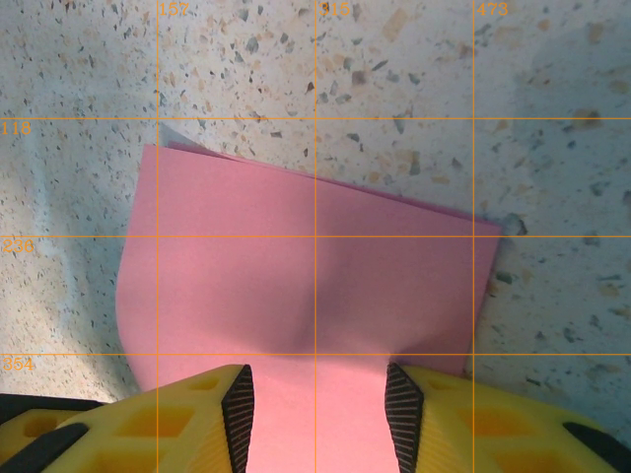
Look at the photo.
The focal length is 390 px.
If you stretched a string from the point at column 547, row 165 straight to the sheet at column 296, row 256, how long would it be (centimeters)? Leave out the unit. 5.8
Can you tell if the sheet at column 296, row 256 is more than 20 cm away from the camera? no
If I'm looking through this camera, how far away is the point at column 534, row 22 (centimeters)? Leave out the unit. 6.0
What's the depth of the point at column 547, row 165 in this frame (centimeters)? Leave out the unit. 6.4
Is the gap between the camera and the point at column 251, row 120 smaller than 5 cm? no
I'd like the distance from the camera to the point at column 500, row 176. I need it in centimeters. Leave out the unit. 6.9
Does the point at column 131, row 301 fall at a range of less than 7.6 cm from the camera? no
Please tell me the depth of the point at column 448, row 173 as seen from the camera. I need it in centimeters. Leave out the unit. 7.3
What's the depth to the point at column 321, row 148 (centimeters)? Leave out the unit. 8.7
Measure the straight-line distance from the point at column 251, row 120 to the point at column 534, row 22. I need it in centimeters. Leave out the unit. 6.2
